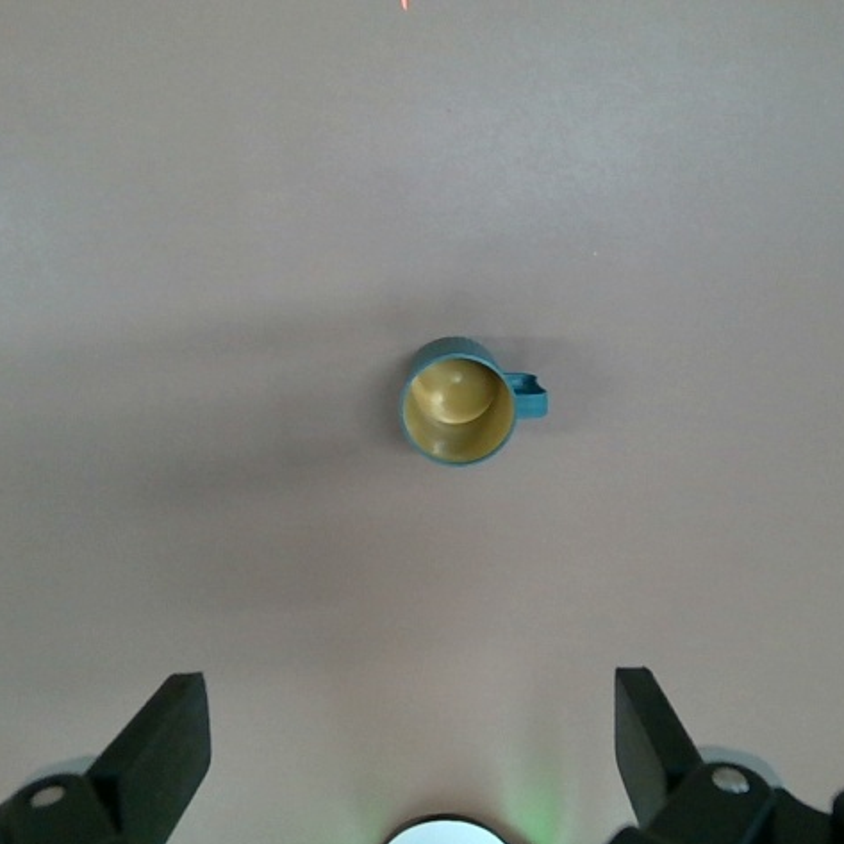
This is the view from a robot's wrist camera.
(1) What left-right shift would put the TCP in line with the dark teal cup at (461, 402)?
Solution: right: 1.8 cm
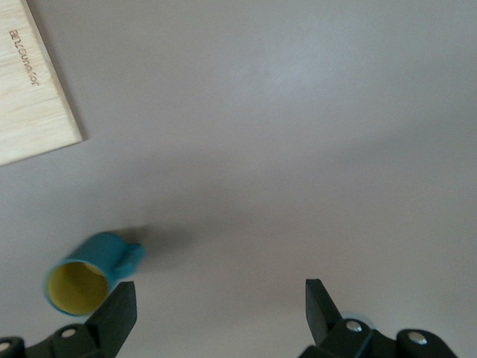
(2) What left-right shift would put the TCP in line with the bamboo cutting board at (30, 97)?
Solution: left: 26.9 cm
